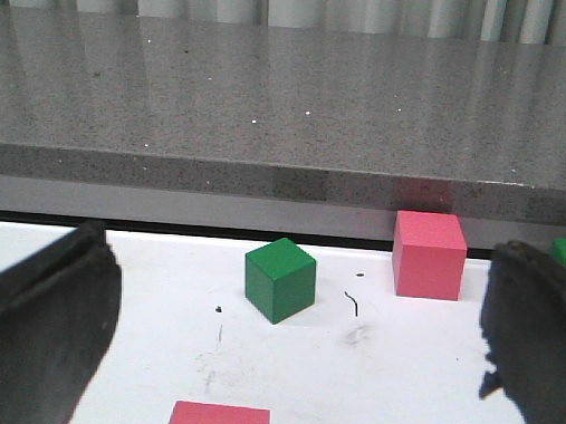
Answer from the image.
**Question:** How wide should I open the fingers to get around the pink cube at (430,244)? Use a full sentence.
**Answer:** The breadth of the pink cube at (430,244) is about 68 mm.

**Question:** distance camera the pink cube at (430,244)
Use a full sentence.
**Answer:** The distance between the lens and the pink cube at (430,244) is 505 mm.

